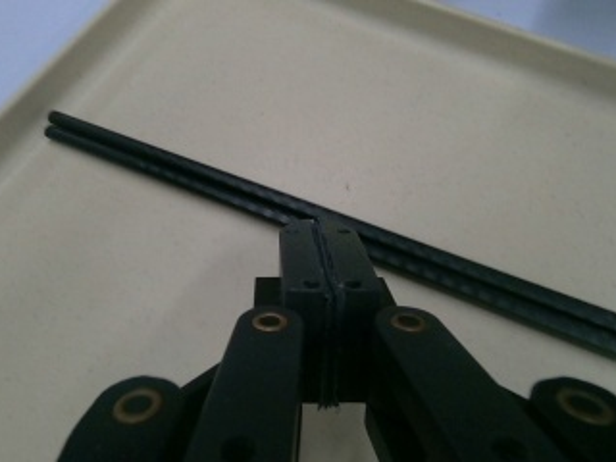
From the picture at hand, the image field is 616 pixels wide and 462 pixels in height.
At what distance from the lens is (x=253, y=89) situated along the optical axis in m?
0.141

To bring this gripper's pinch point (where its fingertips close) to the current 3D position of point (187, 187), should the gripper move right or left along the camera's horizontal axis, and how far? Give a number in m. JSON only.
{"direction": "left", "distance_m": 0.036}

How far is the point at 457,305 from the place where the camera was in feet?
0.385

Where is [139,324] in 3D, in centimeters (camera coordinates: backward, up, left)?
(-10.8, -2.5, 4.5)

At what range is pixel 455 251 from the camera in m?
0.123

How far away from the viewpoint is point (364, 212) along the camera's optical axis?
126 millimetres

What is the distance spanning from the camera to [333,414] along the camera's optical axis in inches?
3.79

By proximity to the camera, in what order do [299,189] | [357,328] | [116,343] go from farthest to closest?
[299,189], [116,343], [357,328]

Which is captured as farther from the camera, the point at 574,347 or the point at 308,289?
the point at 574,347

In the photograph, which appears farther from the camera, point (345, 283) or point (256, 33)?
point (256, 33)

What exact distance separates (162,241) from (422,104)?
3.74 inches

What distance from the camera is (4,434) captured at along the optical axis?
0.312 ft

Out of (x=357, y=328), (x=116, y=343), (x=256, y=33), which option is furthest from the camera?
(x=256, y=33)

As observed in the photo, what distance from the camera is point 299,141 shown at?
13.4 cm

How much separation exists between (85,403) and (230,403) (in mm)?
77

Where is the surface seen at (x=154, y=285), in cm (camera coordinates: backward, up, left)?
(-11.2, -1.5, 4.2)

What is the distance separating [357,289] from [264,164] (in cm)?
7.4

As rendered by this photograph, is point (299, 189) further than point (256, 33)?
No

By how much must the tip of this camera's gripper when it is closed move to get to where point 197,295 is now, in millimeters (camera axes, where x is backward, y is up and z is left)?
(2, -10, 30)

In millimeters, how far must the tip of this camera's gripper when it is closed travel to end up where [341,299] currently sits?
50

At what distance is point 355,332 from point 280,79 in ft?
0.342

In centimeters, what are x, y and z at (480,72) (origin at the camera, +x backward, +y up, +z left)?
(-15.0, 5.5, -6.0)

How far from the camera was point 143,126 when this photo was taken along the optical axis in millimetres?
132

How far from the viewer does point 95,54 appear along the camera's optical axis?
13.8 centimetres

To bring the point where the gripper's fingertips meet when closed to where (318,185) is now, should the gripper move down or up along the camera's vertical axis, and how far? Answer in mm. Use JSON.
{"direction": "up", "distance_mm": 21}

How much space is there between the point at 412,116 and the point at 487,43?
0.040 metres
